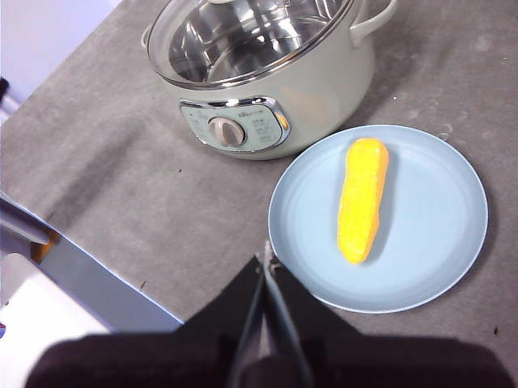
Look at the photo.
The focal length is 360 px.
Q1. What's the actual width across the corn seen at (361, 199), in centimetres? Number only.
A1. 3.9

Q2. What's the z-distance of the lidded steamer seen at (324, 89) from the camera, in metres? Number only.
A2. 0.364

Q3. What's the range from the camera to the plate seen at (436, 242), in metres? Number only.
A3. 0.330

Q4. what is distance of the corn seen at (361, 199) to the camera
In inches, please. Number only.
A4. 13.4

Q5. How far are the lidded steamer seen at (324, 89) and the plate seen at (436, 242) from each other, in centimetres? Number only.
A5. 18.0

